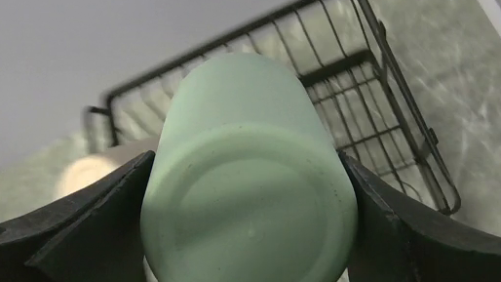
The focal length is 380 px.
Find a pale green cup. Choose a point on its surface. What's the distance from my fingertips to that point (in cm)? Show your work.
Where the fingertips would meet: at (245, 163), depth ≈ 14.9 cm
Pale green cup: at (250, 211), depth ≈ 9.9 cm
Forward = object depth - fingertip depth = 9.9 - 14.9 = -5.0 cm
Right of the fingertips ≈ 0.3 cm
Down from the fingertips ≈ 0.6 cm
Distance = sqrt(forward^2 + right^2 + down^2) = sqrt((-5.0)^2 + 0.3^2 + 0.6^2) = 5.0 cm
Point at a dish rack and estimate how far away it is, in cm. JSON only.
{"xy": [327, 35], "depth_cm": 58.2}
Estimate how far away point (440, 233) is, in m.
0.074
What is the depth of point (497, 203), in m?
0.460
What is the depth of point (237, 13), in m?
0.541
